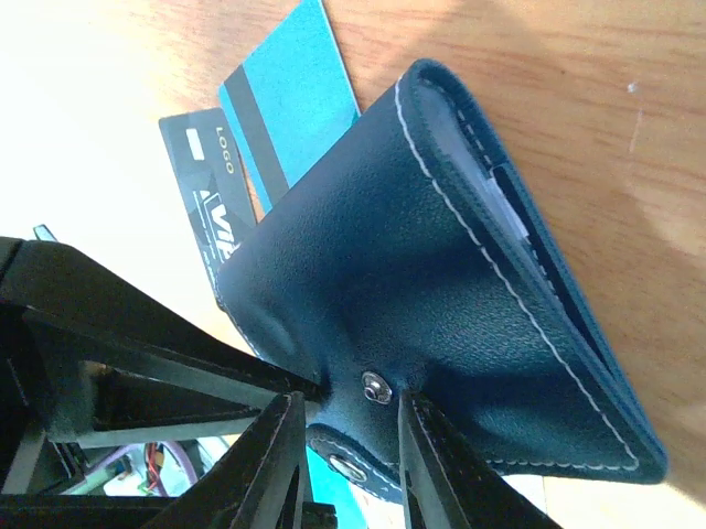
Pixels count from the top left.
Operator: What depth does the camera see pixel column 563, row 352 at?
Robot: 0.065 m
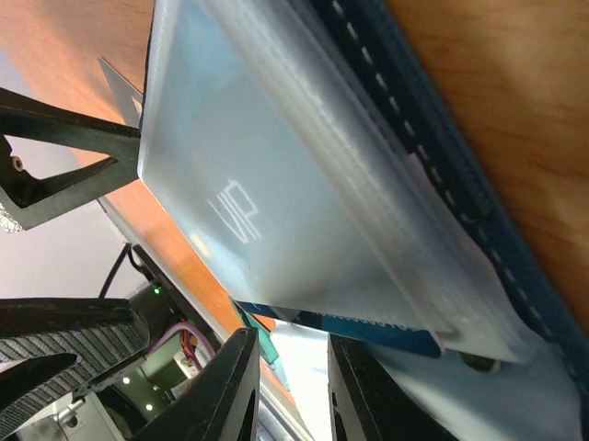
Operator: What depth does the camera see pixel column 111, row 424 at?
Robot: 0.926 m
